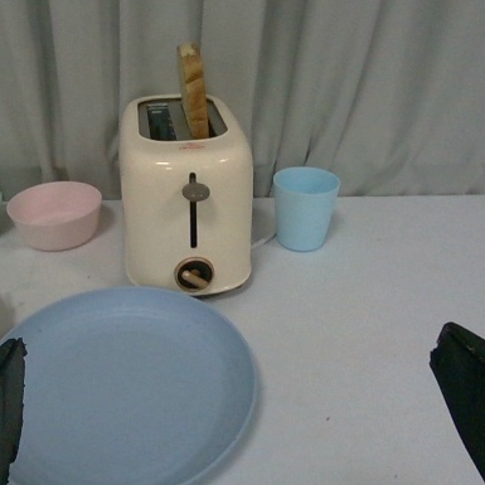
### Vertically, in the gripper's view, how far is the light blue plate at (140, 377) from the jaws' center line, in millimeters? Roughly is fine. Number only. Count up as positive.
-257

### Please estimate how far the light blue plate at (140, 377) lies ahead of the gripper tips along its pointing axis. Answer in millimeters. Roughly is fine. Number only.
234

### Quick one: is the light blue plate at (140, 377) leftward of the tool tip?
Yes

